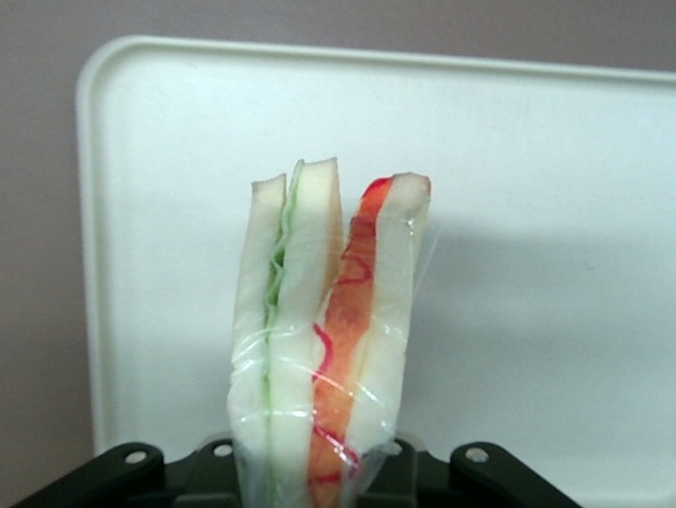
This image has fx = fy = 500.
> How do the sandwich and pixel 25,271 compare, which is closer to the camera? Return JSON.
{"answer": "sandwich"}
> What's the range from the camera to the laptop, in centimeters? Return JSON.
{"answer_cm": null}
